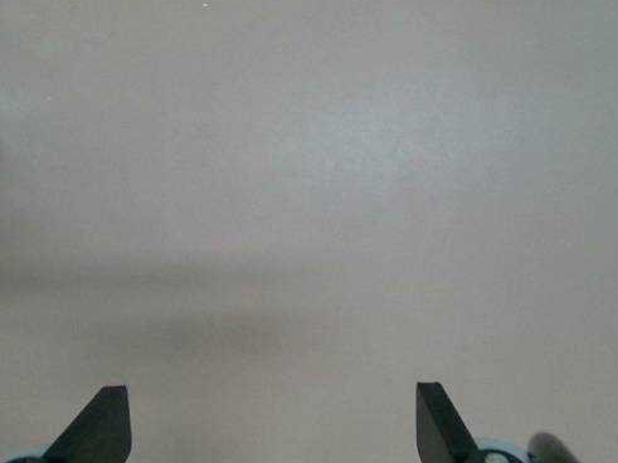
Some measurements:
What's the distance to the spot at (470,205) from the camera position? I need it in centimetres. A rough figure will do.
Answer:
66 centimetres.
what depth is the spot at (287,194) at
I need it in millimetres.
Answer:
652 millimetres.
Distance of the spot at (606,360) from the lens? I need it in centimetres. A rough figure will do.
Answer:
68 centimetres.
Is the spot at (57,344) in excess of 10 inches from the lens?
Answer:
Yes.
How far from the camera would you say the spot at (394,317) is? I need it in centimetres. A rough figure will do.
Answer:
67 centimetres.
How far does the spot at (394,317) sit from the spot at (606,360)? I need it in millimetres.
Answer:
301 millimetres.
